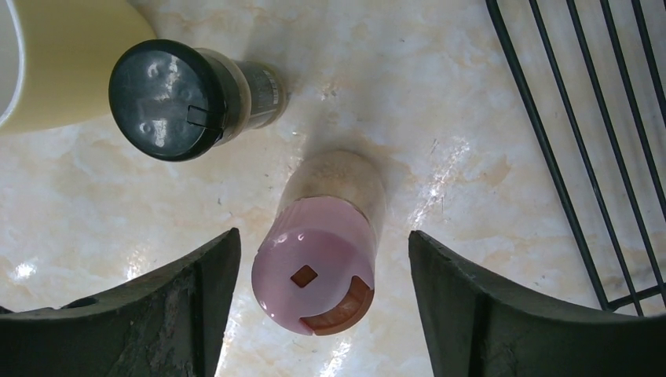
So how far away from us is the pink-lidded spice jar at (318,275) in this picture? Roughly is fine. Say it as you would aloud. Answer: Twelve centimetres
The spot at pixel (283,272) or the spot at pixel (610,29), farther from camera? Answer: The spot at pixel (610,29)
What's the z-distance of the spot at pixel (130,334) from the camera? Roughly is fine. Say it as you would aloud. Answer: Seven centimetres
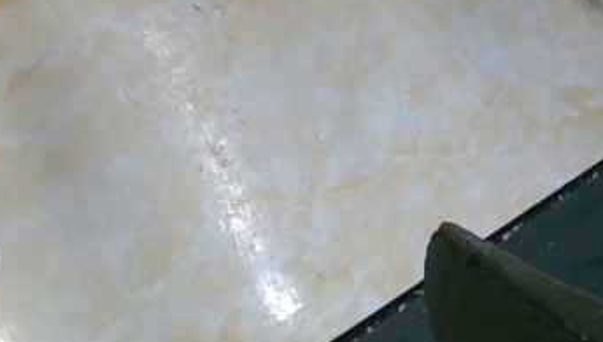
So how far away from us is the spot at pixel (83,114) in this picture? Roughly is fine. Say it as you would aloud. Answer: Thirty-two centimetres
What's the z-distance of the spot at pixel (262,88) from the camera? Roughly is fine. Say it as you would aloud. Answer: Thirty-seven centimetres
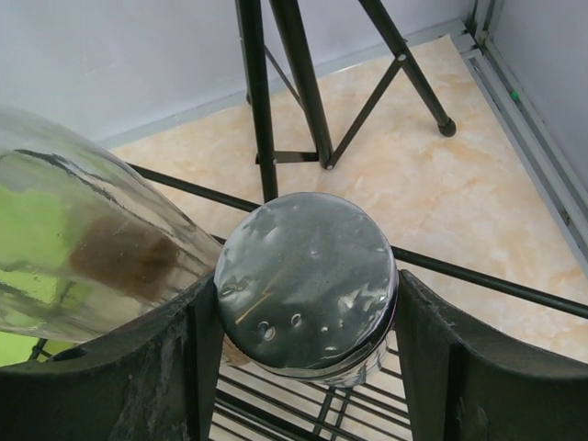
So how far away from us is the silver-lidded jar at (305,271) in this picture? Roughly is fine. Say it as you would aloud. Answer: Twelve centimetres
What's the z-distance of the spot at pixel (498,35) from the camera? Roughly is fine. Say it as you would aloud. Answer: Fifty centimetres
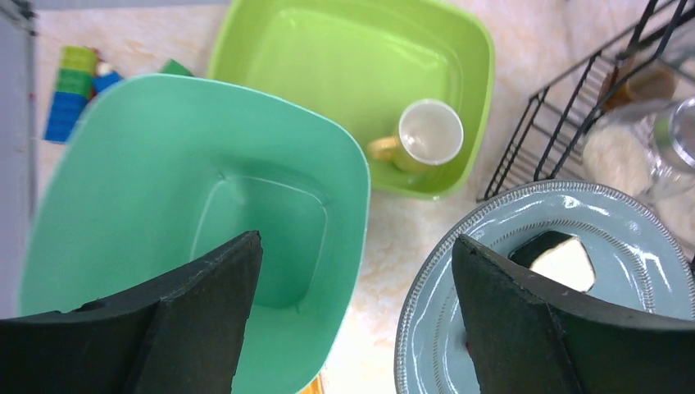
So how far away from us is the green bin at (164,164) in this picture? Roughly is fine. Say it as you would aloud. Answer: Thirty-five centimetres
What's the z-distance of the spot at pixel (193,29) from the camera? Roughly is fine. Say it as you would aloud. Answer: Fifty-three centimetres
